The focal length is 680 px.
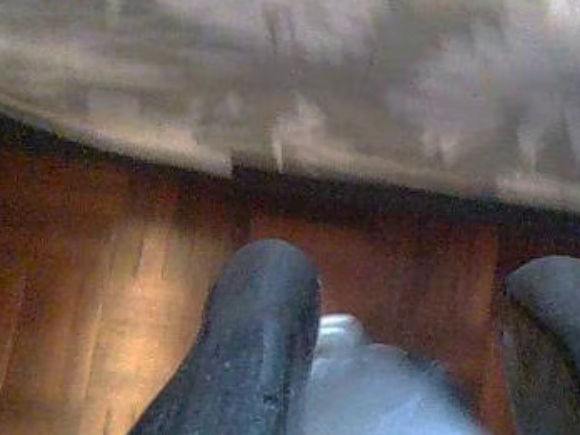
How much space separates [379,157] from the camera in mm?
377

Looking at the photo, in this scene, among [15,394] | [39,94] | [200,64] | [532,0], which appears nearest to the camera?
[532,0]

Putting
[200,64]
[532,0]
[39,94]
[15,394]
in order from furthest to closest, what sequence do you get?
[15,394] → [39,94] → [200,64] → [532,0]

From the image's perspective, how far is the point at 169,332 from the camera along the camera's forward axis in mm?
644

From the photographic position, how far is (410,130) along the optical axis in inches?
13.55

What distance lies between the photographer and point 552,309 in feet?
0.255

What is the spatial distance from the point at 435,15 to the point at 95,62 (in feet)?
0.511

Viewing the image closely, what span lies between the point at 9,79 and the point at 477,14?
0.230 meters

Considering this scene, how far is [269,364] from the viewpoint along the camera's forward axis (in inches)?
2.68

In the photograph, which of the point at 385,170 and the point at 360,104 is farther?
the point at 385,170

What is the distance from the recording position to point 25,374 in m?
0.645

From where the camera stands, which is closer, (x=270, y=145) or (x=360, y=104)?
(x=360, y=104)

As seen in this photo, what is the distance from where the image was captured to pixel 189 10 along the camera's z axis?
0.282 m

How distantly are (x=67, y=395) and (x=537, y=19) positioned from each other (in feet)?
1.776

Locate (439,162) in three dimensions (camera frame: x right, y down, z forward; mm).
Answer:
(85, -31, 377)

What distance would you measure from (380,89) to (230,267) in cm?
22.9

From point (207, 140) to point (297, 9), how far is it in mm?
124

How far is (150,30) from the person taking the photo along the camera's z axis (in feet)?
0.956

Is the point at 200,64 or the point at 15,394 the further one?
the point at 15,394

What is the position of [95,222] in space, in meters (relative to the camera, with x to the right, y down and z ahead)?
(-0.182, 0.006, 0.658)

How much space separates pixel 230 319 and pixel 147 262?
589mm

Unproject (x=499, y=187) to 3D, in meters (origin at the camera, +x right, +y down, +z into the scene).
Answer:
(0.128, -0.018, 0.399)

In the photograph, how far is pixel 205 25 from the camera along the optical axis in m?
0.286
